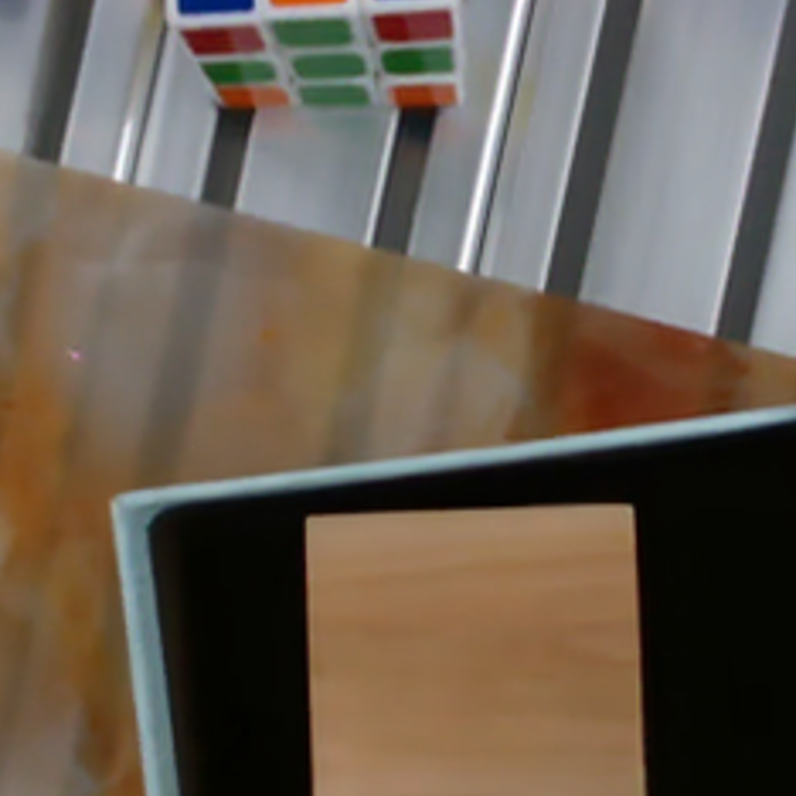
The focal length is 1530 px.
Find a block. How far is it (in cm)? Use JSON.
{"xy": [467, 603], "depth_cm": 27.6}
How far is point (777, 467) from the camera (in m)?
0.277
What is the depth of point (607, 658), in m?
0.276
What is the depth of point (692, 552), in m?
0.280
